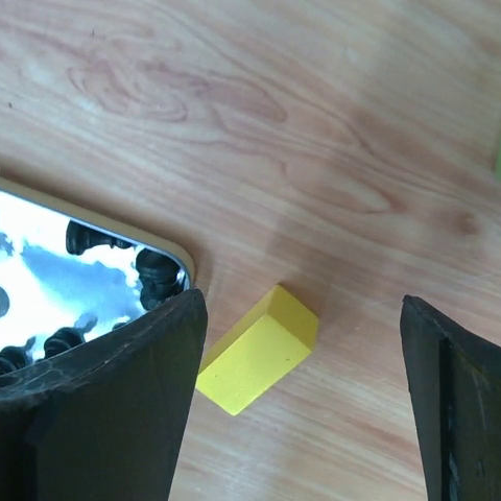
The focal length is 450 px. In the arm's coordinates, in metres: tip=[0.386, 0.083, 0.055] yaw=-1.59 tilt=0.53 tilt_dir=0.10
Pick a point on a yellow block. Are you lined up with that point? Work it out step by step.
Yellow block: at (269, 339)
Spot straight below the gripper: (311, 260)
Gap right in the image: about -0.015 m
Gap up in the image: about -0.023 m
Image right, in the arm's axes = (cos(yaw), sin(yaw)) = (cos(-1.59), sin(-1.59)) = (-0.019, -1.000)
Image up, in the arm's axes = (-sin(yaw), cos(yaw)) = (1.000, -0.019)
Move = gap right * image right + gap up * image up = -0.015 * (-0.019, -1.000) + (-0.023) * (1.000, -0.019) = (-0.023, 0.015) m
Goal = tip + move = (0.386, 0.083) + (-0.023, 0.015) = (0.363, 0.098) m
Distance to move = sqrt((-0.023)^2 + 0.015^2) = 0.027 m
Lined up (within 0.02 m)? 0.027 >= 0.02, so no
